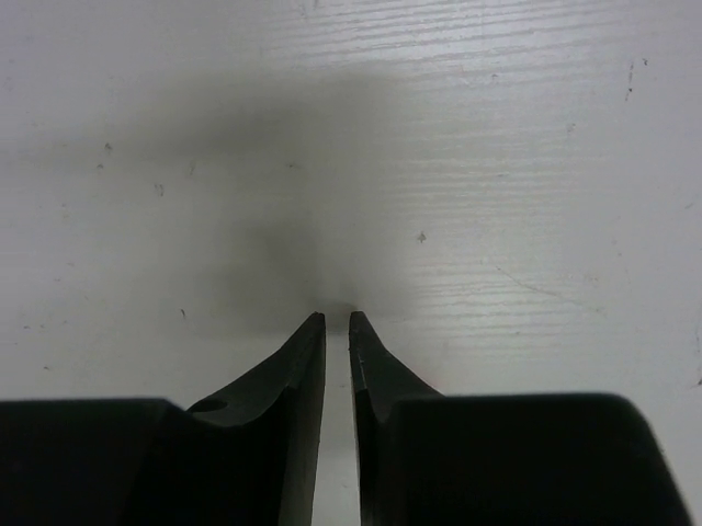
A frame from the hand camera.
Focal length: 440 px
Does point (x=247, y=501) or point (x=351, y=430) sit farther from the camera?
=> point (x=351, y=430)
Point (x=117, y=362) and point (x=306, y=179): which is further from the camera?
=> point (x=117, y=362)
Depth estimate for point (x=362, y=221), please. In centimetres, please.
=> 14.1
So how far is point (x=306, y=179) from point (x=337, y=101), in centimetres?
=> 2.5
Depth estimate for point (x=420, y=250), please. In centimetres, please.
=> 14.5
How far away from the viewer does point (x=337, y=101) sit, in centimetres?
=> 12.8
